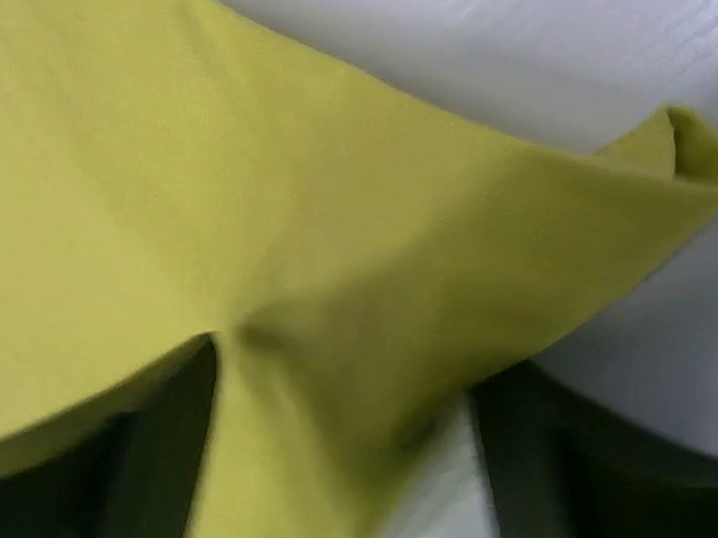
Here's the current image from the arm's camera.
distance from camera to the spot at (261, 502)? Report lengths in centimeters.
16.7 centimeters.
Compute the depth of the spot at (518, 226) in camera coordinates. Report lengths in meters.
0.106 meters.
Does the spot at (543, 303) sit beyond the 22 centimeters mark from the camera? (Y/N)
N.
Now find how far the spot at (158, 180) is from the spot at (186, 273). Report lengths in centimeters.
2.4 centimeters.
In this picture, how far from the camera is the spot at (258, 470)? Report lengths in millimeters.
164 millimeters.
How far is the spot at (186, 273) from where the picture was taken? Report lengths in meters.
0.155 meters.
